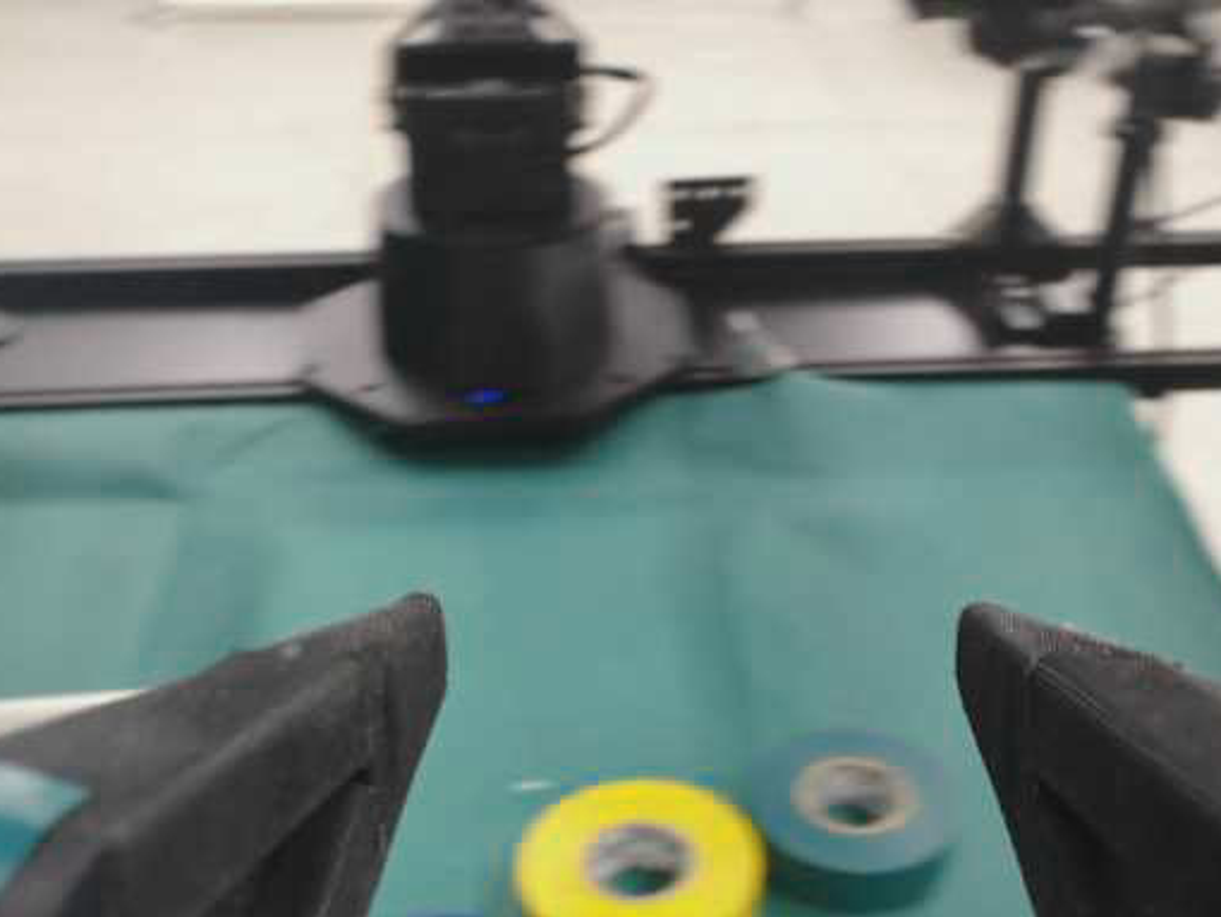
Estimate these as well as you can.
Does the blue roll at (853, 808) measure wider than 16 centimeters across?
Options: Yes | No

No

